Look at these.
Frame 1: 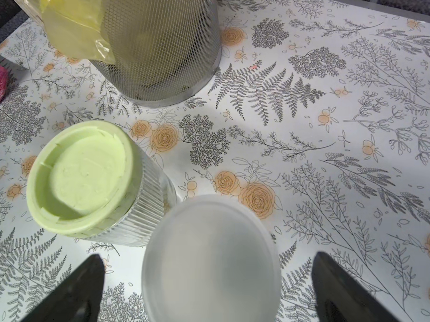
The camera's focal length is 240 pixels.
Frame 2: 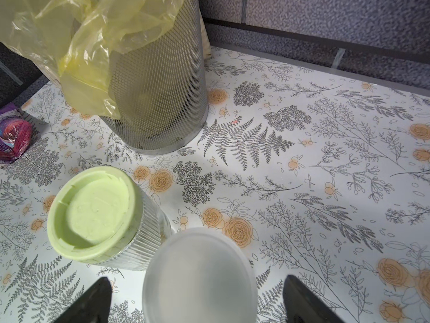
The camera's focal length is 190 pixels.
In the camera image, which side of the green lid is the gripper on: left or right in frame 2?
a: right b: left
a: right
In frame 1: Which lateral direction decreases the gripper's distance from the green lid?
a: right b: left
b: left
